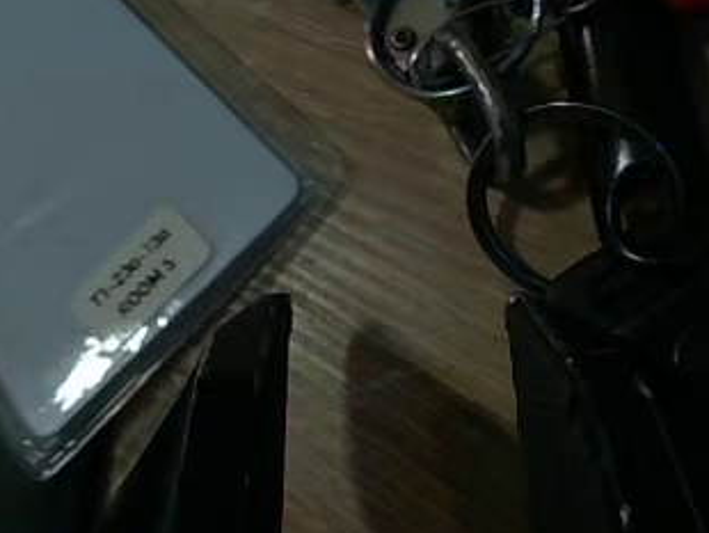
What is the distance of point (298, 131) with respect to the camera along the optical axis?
0.130m

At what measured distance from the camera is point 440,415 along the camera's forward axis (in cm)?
11.7

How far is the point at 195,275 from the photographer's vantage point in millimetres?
121

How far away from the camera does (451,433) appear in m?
0.116

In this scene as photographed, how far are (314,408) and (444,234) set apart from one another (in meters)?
0.029

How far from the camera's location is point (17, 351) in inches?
5.04

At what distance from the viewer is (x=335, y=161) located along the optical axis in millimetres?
128

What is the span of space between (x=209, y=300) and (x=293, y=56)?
0.126 feet

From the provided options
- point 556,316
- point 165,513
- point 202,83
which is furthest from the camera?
point 202,83

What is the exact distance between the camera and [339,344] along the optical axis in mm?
123

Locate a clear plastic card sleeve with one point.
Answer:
(42, 156)

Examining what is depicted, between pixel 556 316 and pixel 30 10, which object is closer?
pixel 556 316

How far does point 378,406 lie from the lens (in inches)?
4.73

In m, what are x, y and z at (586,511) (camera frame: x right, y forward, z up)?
(0.019, 0.078, -0.020)

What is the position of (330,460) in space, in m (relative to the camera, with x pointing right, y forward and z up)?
(-0.003, 0.120, -0.025)

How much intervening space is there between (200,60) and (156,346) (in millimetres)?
45

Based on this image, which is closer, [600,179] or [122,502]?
[122,502]

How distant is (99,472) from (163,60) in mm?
58
